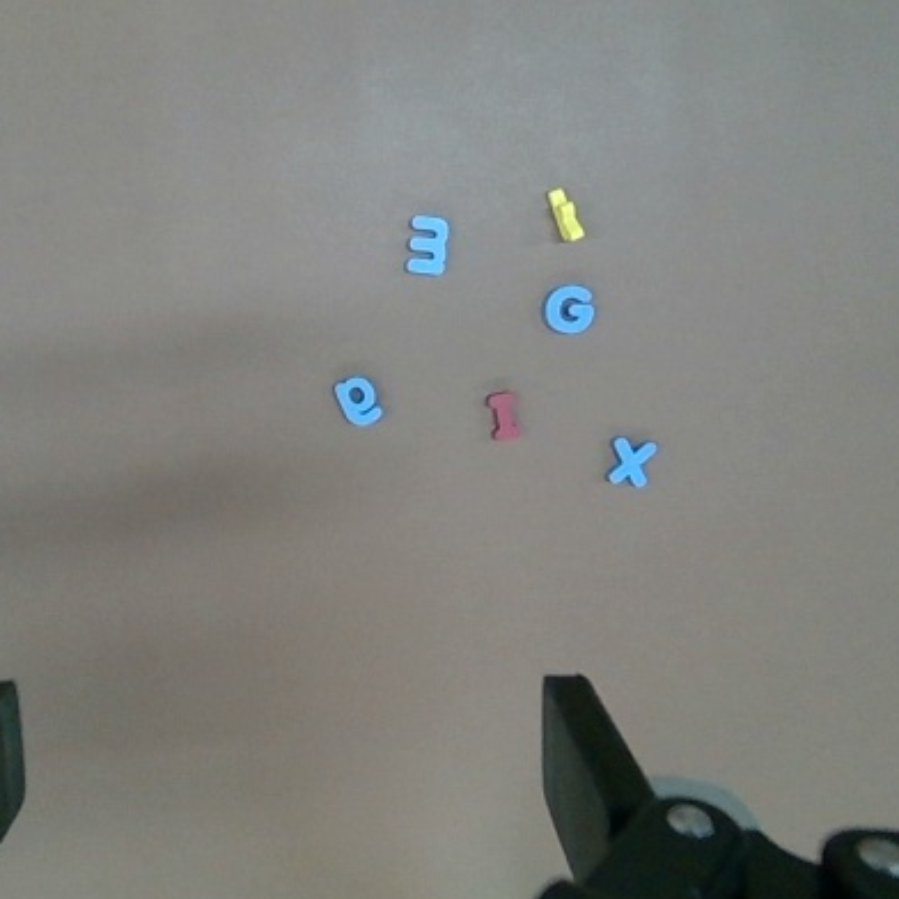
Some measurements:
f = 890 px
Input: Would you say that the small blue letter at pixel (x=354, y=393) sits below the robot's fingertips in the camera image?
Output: no
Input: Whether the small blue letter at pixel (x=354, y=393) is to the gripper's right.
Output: yes
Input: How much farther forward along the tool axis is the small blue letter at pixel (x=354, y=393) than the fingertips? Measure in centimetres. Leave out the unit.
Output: 42.7
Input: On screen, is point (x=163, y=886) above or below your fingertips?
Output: below
